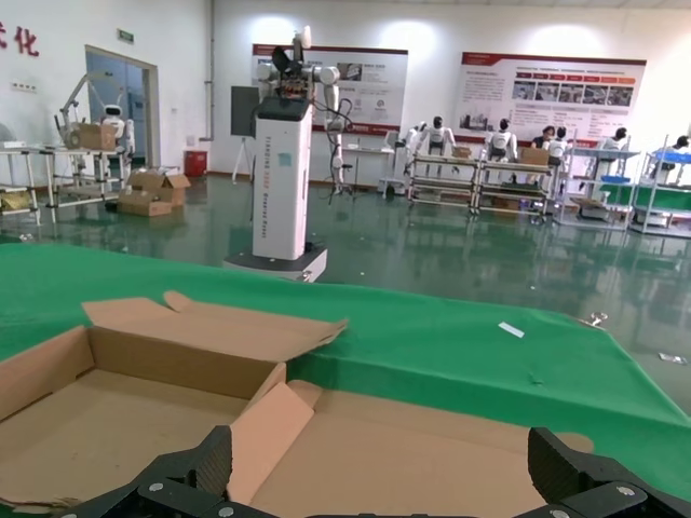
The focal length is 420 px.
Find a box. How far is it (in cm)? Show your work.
Pixel: (97, 137)
Opposite edges: (69, 135), (115, 138)
Size in the image = √((115 - 69)² + (138 - 135)²) = 46 px
True size ≈ 49.8 cm
Depth = focal length × true size / size in the image = 420 × 49.8 / 46 = 454.7 cm
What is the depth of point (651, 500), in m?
0.100
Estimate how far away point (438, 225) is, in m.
5.128
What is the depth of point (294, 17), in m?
6.254
